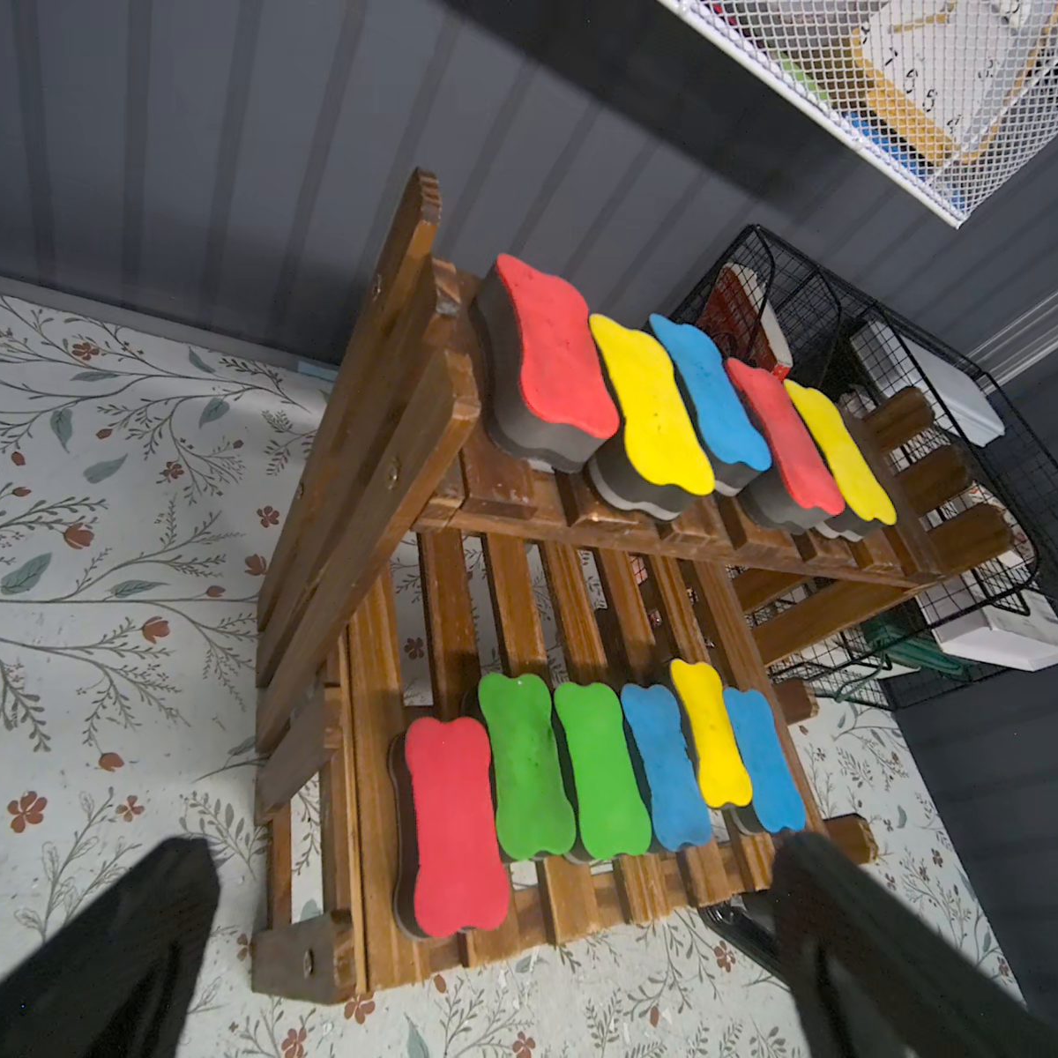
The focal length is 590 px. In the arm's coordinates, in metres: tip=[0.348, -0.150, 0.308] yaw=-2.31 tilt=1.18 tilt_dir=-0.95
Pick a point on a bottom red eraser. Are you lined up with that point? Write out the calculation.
Bottom red eraser: at (464, 894)
Spot straight below the gripper: (235, 974)
Error right in the image ≈ 0.050 m
Error up in the image ≈ 0.015 m
Image right, in the arm's axes = (cos(yaw), sin(yaw)) = (cos(-2.31), sin(-2.31)) = (-0.674, -0.739)
Image up, in the arm's axes = (-sin(yaw), cos(yaw)) = (0.739, -0.674)
Move = error right × image right + error up × image up = 0.050 × (-0.674, -0.739) + 0.015 × (0.739, -0.674) = (-0.023, -0.047) m
New position = tip + move = (0.348, -0.150) + (-0.023, -0.047) = (0.325, -0.197) m
Distance to move = √((-0.023)² + (-0.047)²) = 0.052 m
Lined up (within 0.02 m)? 0.052 ≥ 0.02, so no
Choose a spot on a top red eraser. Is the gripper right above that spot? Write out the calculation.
Top red eraser: at (564, 391)
Spot straight below the gripper: (235, 974)
Error right in the image ≈ 0.025 m
Error up in the image ≈ 0.119 m
Image right, in the arm's axes = (cos(yaw), sin(yaw)) = (cos(-2.31), sin(-2.31)) = (-0.674, -0.739)
Image up, in the arm's axes = (-sin(yaw), cos(yaw)) = (0.739, -0.674)
Move = error right × image right + error up × image up = 0.025 × (-0.674, -0.739) + 0.119 × (0.739, -0.674) = (0.071, -0.099) m
New position = tip + move = (0.348, -0.150) + (0.071, -0.099) = (0.419, -0.249) m
Distance to move = √(0.071² + (-0.099)²) = 0.122 m
Lined up (within 0.02 m)? 0.122 ≥ 0.02, so no
